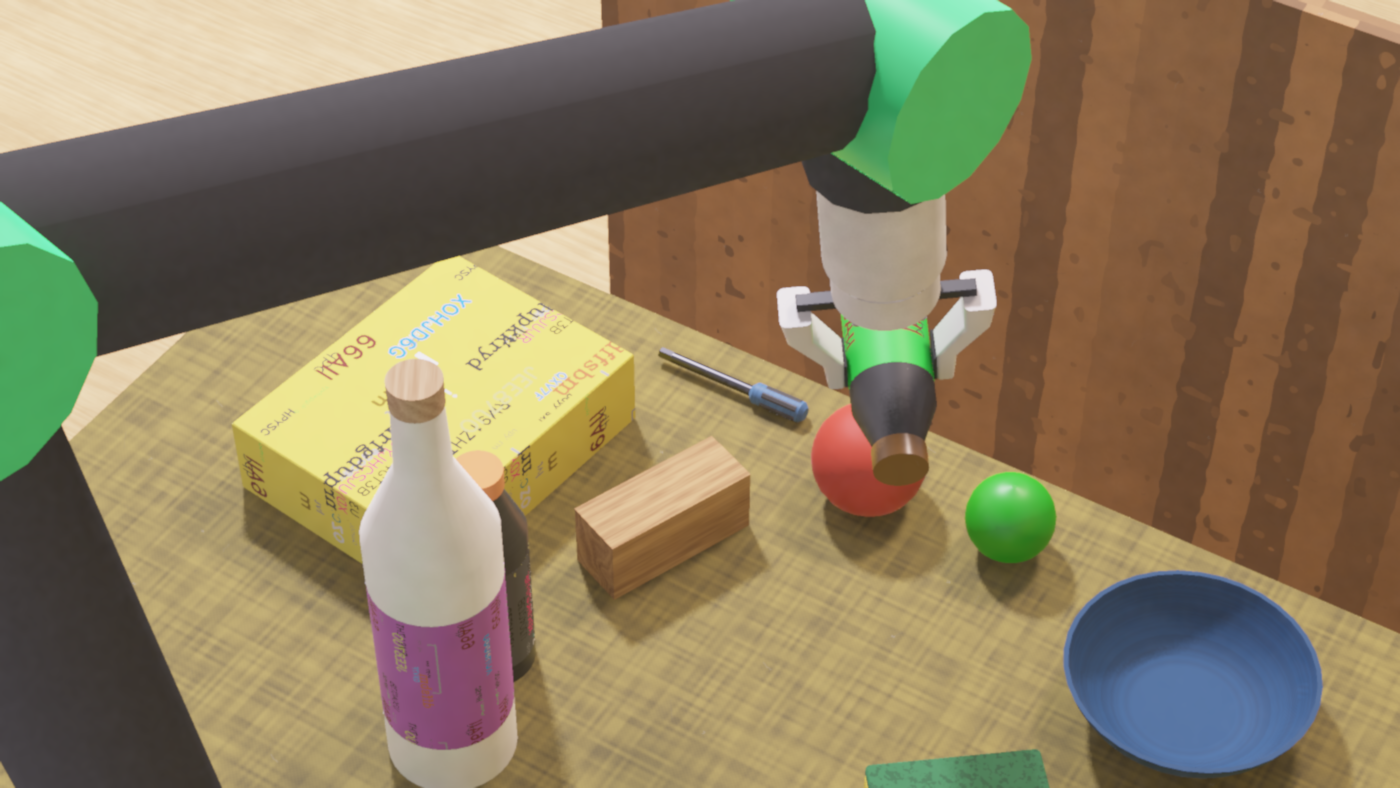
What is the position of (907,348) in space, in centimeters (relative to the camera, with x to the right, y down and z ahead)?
(11.2, -2.5, 141.8)

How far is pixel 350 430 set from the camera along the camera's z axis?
5.395 feet

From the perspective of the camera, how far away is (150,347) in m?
2.693

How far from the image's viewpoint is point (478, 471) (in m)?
1.478

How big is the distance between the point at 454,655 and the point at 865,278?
1.038 ft

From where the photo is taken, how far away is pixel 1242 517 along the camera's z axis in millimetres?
2132

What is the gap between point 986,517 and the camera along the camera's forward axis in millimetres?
1614

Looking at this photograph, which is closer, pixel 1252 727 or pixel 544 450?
pixel 1252 727

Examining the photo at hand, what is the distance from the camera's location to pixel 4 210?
2.847ft

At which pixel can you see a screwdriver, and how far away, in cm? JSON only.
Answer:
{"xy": [755, 392], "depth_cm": 173.3}

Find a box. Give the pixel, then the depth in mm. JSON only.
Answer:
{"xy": [494, 392], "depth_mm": 1668}

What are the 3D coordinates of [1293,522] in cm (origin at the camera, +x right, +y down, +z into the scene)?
(47.4, 10.3, 210.4)

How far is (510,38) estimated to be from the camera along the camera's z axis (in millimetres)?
3051

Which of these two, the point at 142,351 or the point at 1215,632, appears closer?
the point at 1215,632

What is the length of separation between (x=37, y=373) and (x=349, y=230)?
14.6 cm

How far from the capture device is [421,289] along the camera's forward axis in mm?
1734

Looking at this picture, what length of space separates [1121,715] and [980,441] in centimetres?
70.5

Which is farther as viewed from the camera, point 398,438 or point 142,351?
point 142,351

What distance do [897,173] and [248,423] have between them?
594mm
